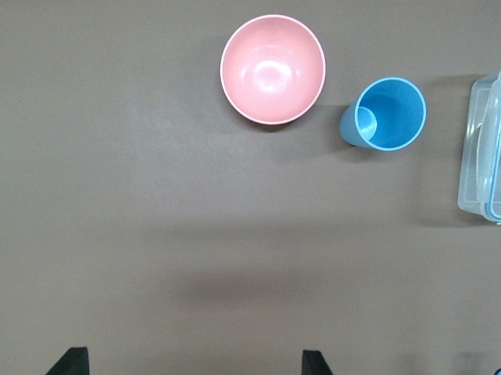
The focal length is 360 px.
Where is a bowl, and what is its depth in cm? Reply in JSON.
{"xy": [272, 65], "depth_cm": 50.0}
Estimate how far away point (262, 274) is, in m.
0.558
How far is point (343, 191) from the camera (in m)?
0.539
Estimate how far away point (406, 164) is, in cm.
53.2
